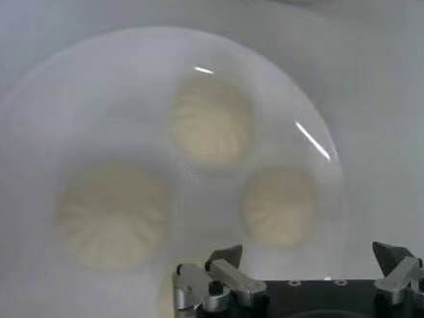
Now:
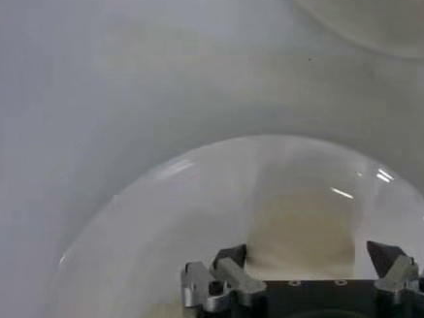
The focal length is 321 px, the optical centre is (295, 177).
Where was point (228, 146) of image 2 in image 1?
[147, 34]
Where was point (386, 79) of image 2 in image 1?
[260, 12]
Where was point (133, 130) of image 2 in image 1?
[52, 22]
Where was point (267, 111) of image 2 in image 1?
[173, 23]
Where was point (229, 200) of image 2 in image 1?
[149, 81]
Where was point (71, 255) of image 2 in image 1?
[0, 112]
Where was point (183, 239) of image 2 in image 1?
[110, 114]
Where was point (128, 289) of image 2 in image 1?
[58, 155]
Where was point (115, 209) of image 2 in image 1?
[47, 74]
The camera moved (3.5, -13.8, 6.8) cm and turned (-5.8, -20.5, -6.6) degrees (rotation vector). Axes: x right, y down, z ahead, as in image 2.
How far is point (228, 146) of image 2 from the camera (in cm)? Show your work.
In image 1: (147, 34)
Lens distortion: small
Corrected for the turn = (147, 34) rotated by (5.8, 20.5, 6.6) degrees = (285, -2)
Parallax in y = -2 - 146 = -148 px
Pixels from centre = -2 - 177 = -179 px
Depth = (focal length × move down - pixels from centre × move ahead) / parallax = (321 × (-13.8) - (-179) × 6.8) / (-148) = (-4429.8 - (-1217.2)) / (-148) = -3212.6 / (-148) = 21.7 cm
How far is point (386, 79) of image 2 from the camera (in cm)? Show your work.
In image 1: (260, 12)
Lens distortion: small
Corrected for the turn = (260, 12) rotated by (5.8, 20.5, 6.6) degrees = (402, -35)
Parallax in y = -35 - 79 = -114 px
Pixels from centre = -35 - 177 = -212 px
Depth = (focal length × move down - pixels from centre × move ahead) / parallax = (321 × (-13.8) - (-212) × 6.8) / (-114) = (-4429.8 - (-1441.6)) / (-114) = -2988.2 / (-114) = 26.2 cm
